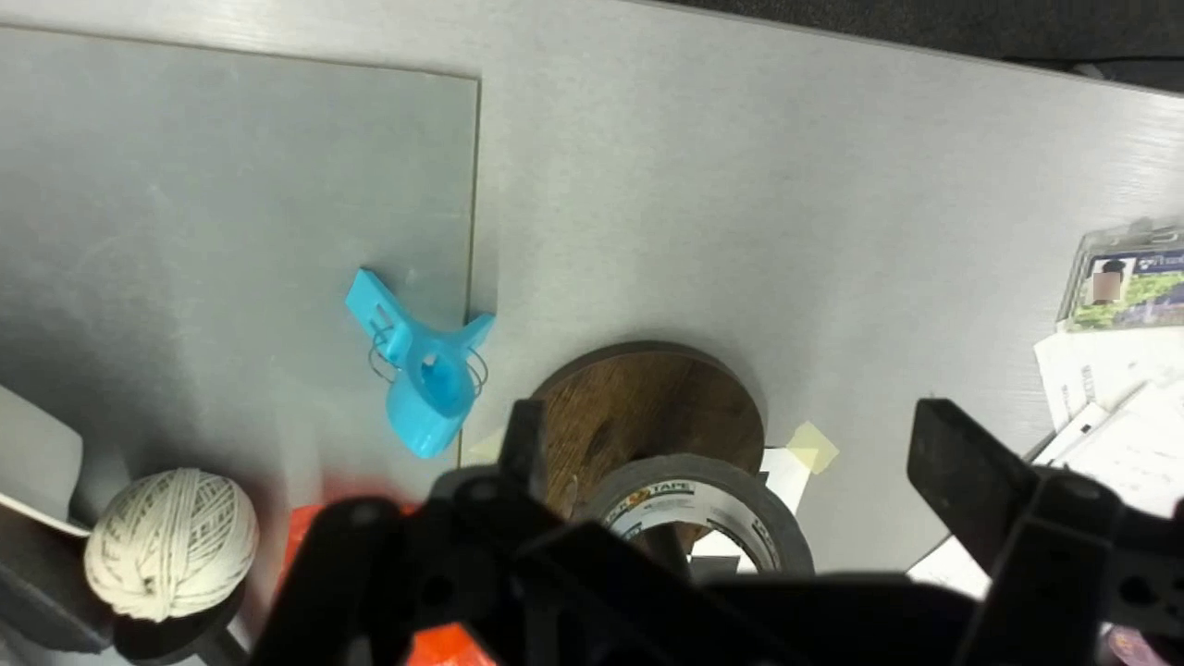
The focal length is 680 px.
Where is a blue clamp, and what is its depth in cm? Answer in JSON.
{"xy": [431, 377], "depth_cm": 30.2}
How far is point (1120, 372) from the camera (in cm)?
47.9
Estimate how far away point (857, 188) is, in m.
0.384
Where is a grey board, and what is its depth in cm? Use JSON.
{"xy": [232, 185], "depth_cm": 32.7}
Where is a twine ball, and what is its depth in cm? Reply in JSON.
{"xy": [170, 544], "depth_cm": 34.4}
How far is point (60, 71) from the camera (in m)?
0.294
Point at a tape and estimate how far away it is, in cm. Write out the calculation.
Location: (776, 512)
Edges: (601, 482), (801, 530)
Apparent size = √((801 - 601)² + (530 - 482)²) = 206 px
Real size ≈ 8.4 cm
Depth = focal length × real size / apparent size = 680 × 8.4 / 206 = 27.7 cm
